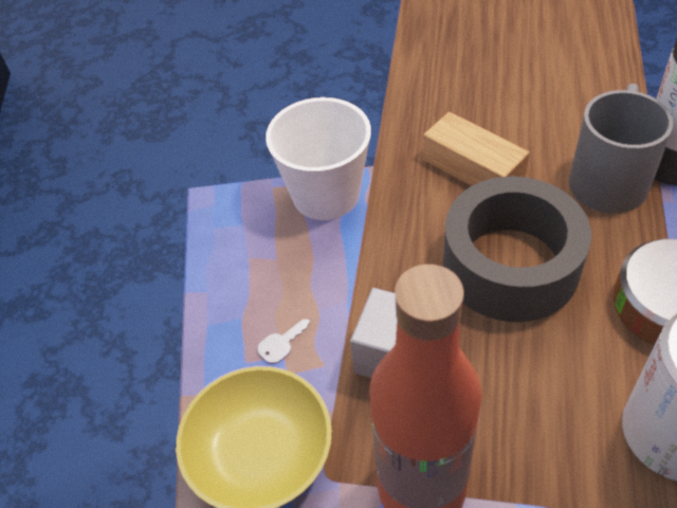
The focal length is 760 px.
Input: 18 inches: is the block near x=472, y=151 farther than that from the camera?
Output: yes
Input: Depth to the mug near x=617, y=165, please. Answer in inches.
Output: 24 inches
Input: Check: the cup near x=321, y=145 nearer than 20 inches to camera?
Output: no
